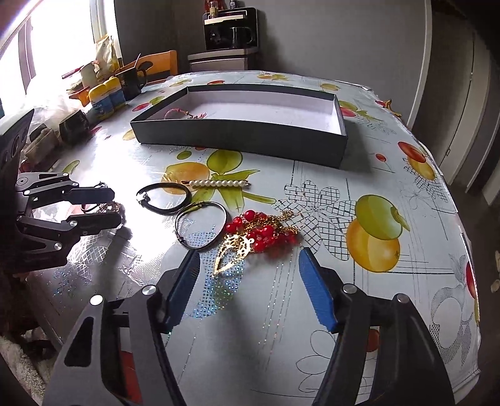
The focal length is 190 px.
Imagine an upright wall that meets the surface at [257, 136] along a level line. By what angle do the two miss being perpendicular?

87 deg.

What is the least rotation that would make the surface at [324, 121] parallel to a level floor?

1 deg.

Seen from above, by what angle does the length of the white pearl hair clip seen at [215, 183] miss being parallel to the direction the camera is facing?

83 deg.

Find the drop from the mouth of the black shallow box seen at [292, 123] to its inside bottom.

1.5 in.

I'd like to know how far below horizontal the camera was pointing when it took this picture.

49 deg.

